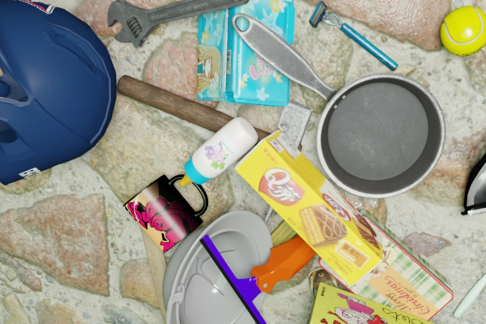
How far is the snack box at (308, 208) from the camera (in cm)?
75.6
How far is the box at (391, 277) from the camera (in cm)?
85.4
